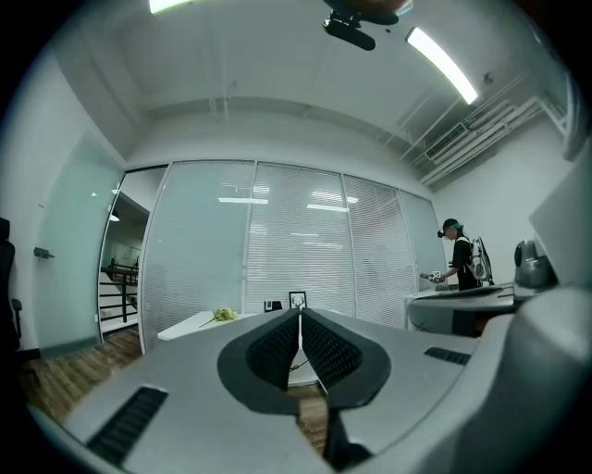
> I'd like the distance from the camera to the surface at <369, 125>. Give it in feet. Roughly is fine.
7 ft
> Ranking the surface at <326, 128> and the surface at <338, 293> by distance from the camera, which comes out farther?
the surface at <326, 128>
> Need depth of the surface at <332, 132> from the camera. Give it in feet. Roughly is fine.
7 ft
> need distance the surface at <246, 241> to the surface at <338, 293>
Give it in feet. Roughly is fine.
3 ft
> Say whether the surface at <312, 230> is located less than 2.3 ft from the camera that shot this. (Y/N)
N
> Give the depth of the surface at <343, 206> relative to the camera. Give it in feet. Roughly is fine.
5 ft
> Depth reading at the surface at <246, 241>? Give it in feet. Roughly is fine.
4 ft
